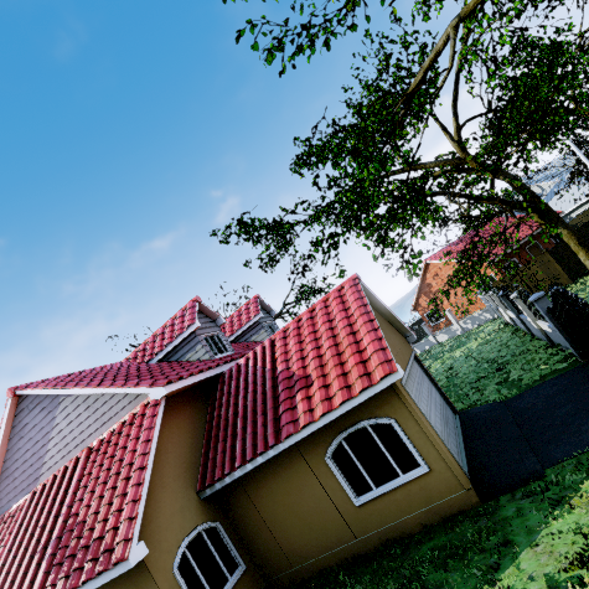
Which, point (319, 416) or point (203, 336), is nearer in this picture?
point (319, 416)

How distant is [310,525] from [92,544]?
5.15 metres

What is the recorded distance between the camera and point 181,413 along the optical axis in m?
11.6

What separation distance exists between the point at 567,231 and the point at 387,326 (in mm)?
8217

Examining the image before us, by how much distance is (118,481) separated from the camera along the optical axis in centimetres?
941

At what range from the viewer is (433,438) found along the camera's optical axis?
869 centimetres

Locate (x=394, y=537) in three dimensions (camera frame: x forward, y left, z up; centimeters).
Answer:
(896, -233, -572)

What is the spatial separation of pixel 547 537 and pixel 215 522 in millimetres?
7449

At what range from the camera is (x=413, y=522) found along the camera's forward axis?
29.0ft

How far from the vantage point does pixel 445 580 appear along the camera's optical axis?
6762 millimetres

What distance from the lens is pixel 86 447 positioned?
12.2m

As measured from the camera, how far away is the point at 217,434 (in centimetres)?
1133

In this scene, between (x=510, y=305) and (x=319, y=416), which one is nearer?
(x=319, y=416)

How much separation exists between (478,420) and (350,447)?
5119 millimetres

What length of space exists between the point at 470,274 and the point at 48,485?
60.5 ft

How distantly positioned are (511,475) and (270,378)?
20.3 ft

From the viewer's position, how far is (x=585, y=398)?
10287mm

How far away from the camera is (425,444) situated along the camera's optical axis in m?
8.75

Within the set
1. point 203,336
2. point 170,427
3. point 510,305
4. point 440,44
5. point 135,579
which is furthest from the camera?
point 510,305

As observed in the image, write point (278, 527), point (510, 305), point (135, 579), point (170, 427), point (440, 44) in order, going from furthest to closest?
point (510, 305), point (170, 427), point (278, 527), point (440, 44), point (135, 579)

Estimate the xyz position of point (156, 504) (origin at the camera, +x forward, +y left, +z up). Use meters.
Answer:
(8.95, 3.31, -5.06)

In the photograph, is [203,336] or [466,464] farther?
[203,336]

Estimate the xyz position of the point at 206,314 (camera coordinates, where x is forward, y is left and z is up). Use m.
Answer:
(16.59, 3.77, -0.94)
